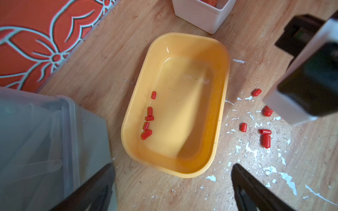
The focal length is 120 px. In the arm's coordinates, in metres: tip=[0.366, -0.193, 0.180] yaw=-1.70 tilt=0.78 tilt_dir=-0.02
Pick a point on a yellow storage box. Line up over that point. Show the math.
Yellow storage box: pixel (182, 102)
Going straight down, the gripper lands at: (179, 153)
Offset right in the picture ≈ 0.012 m
Offset up in the picture ≈ 0.103 m
Picture right, in the arm's axes = (cos(yaw), sin(yaw)) = (cos(-1.70), sin(-1.70)) = (-0.129, -0.992)
Picture up, in the arm's axes = (-sin(yaw), cos(yaw)) = (0.992, -0.129)
Move = offset right · picture right + offset up · picture up = 0.012 · (-0.129, -0.992) + 0.103 · (0.992, -0.129) = (0.101, -0.025) m
New position = tip + move = (0.366, -0.193) + (0.101, -0.025) = (0.467, -0.218) m
Length of the move = √(0.101² + (-0.025)²) = 0.104 m
Lined up to begin with (within 0.02 m)? 0.104 ≥ 0.02, so no
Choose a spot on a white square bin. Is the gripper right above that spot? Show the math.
White square bin: pixel (201, 18)
Going straight down, the gripper lands at: (179, 153)
Offset right in the picture ≈ 0.066 m
Offset up in the picture ≈ 0.297 m
Picture right, in the arm's axes = (cos(yaw), sin(yaw)) = (cos(-1.70), sin(-1.70)) = (-0.129, -0.992)
Picture up, in the arm's axes = (-sin(yaw), cos(yaw)) = (0.992, -0.129)
Move = offset right · picture right + offset up · picture up = 0.066 · (-0.129, -0.992) + 0.297 · (0.992, -0.129) = (0.286, -0.104) m
New position = tip + move = (0.366, -0.193) + (0.286, -0.104) = (0.652, -0.297) m
Length of the move = √(0.286² + (-0.104)²) = 0.304 m
Lined up (within 0.02 m)? 0.304 ≥ 0.02, so no
